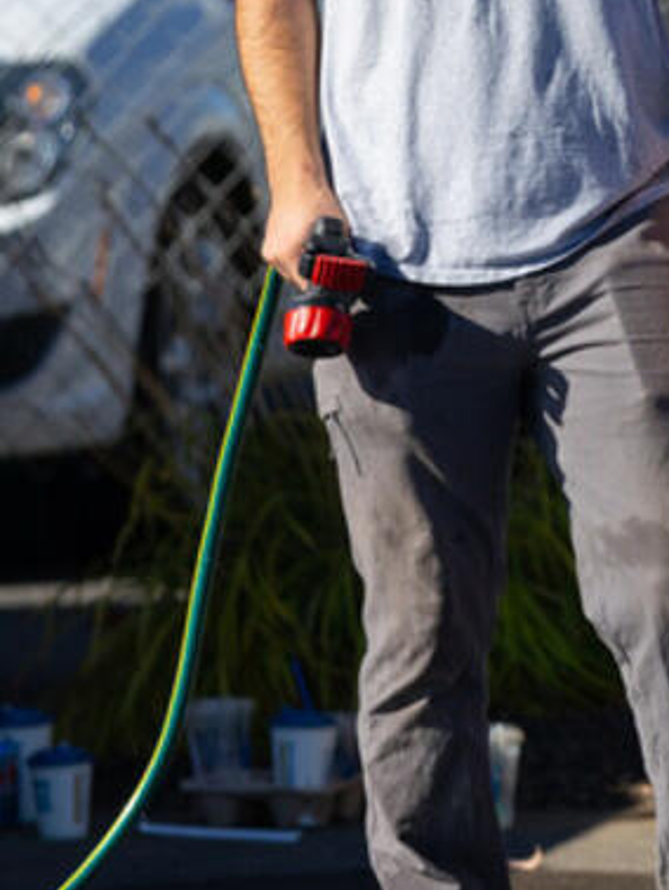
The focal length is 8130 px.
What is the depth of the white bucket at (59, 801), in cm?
1521.9
